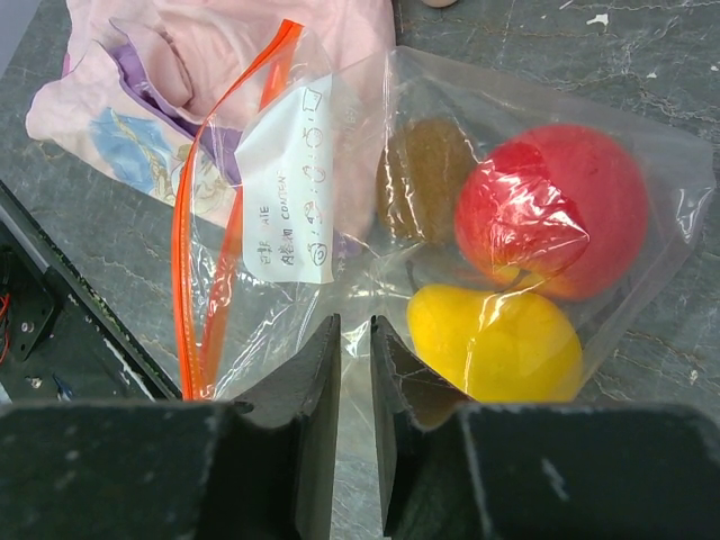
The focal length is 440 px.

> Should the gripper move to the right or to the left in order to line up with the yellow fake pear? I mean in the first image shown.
right
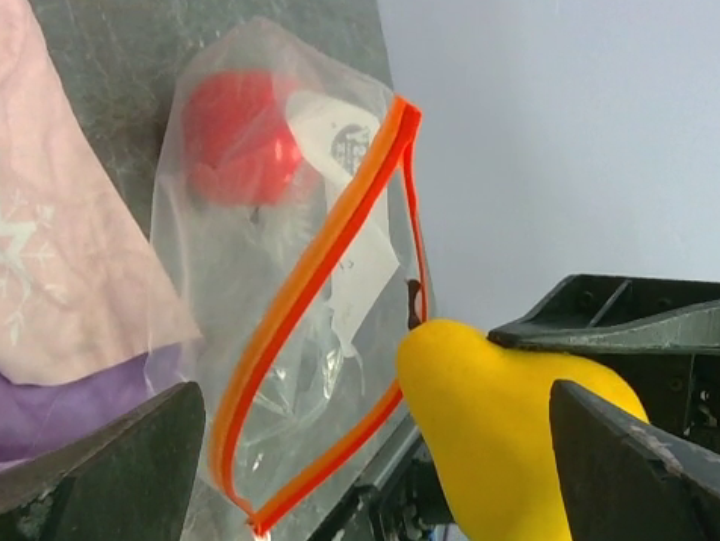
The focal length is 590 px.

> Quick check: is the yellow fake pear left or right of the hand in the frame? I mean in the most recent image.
right
